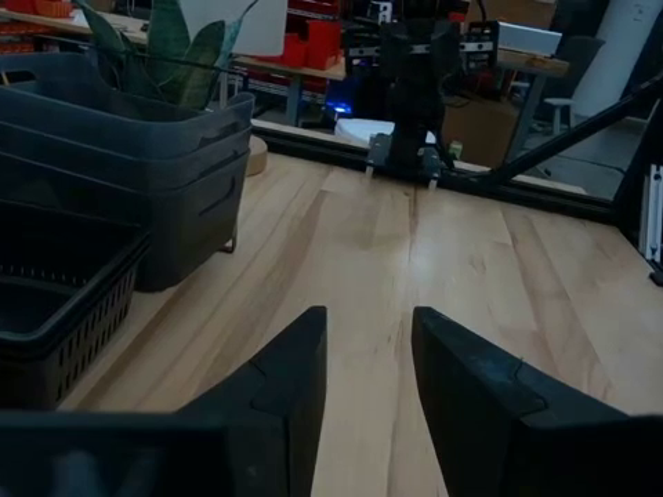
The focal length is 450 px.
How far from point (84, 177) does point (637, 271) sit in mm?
660

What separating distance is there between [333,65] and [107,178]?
195.8 cm

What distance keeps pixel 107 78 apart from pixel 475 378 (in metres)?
0.472

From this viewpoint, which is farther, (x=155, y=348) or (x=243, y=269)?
(x=243, y=269)

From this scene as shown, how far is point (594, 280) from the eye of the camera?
0.554 m

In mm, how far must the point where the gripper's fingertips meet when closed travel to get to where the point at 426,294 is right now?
368

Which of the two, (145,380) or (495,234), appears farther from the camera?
(495,234)

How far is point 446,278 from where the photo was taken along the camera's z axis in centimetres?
50.4

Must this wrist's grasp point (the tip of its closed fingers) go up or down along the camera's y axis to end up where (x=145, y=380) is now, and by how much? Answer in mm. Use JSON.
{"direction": "down", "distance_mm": 72}

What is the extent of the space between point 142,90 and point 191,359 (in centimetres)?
26.2

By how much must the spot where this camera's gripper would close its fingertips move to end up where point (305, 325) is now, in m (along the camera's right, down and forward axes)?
(-0.016, -0.004, -0.015)

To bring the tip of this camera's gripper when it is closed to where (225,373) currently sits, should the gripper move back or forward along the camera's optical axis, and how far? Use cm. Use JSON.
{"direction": "forward", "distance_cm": 22.0}

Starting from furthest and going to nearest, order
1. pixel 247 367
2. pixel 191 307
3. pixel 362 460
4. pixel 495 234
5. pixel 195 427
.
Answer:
pixel 495 234 > pixel 191 307 > pixel 362 460 > pixel 247 367 > pixel 195 427

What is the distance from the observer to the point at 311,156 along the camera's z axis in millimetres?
777

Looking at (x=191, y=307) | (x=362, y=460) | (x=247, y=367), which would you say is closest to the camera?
(x=247, y=367)

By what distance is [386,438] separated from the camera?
30.3cm

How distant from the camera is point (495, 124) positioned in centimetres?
222.8

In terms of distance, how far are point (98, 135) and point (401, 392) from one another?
0.941ft

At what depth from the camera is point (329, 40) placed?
1992mm

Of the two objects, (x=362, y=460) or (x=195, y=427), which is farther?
(x=362, y=460)

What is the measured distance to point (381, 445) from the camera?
29.7 centimetres

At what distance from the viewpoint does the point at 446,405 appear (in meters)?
0.083

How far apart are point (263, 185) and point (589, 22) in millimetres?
5086

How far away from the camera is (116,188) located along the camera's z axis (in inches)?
12.83

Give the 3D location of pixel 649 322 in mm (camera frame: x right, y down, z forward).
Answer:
(354, 82, 488)

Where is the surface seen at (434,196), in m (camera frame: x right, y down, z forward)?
(0.166, -0.083, 0.722)

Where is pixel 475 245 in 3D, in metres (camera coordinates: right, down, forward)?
(0.191, -0.004, 0.589)
